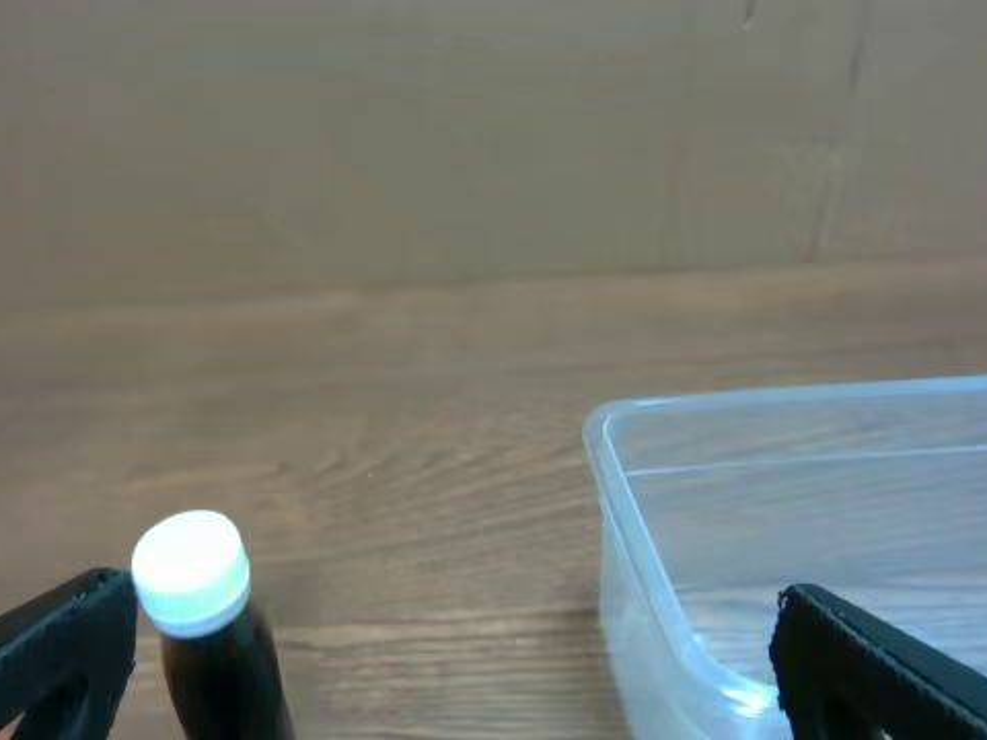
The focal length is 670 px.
(1) Which side, right or left, should the arm veer to deliberately nudge the bottle at column 192, row 558?
Solution: Left
(2) If you covered the right half of this photo with your hand, would most of the bottle at column 192, row 558 still be visible?
Solution: Yes
